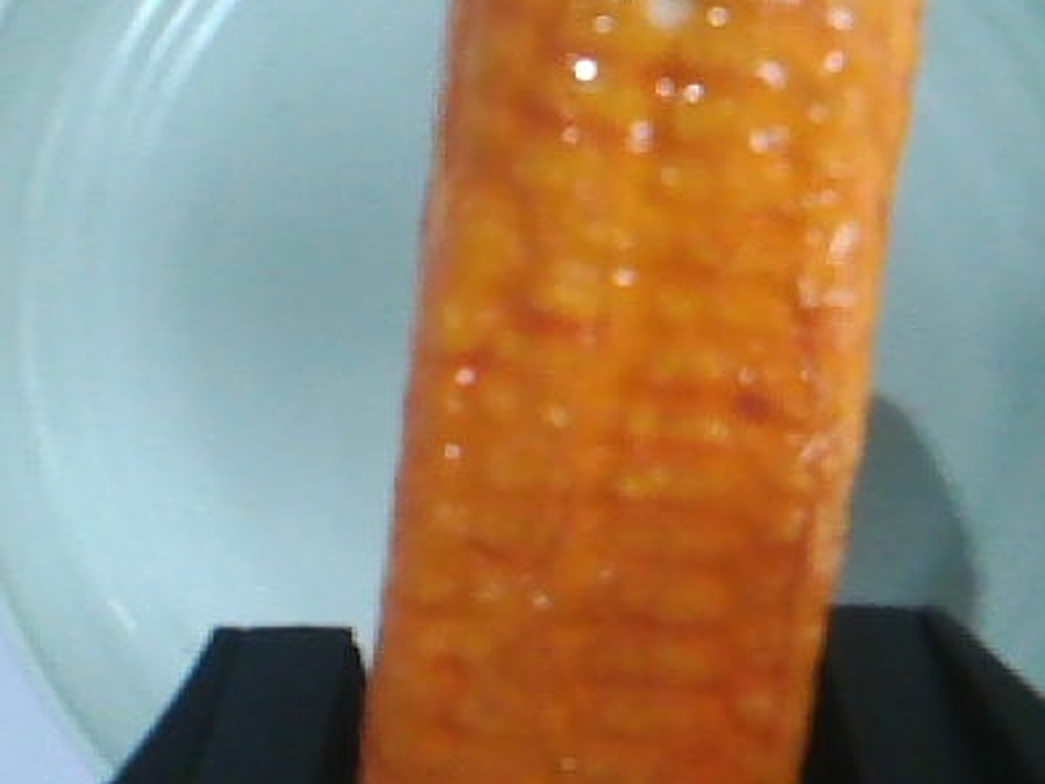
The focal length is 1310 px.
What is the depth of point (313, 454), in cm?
21.6
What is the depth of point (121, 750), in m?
0.207
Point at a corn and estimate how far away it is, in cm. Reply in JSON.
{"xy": [689, 20], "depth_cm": 8.3}
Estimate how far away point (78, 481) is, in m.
0.218
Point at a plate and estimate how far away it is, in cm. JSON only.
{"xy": [195, 137], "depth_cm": 21.9}
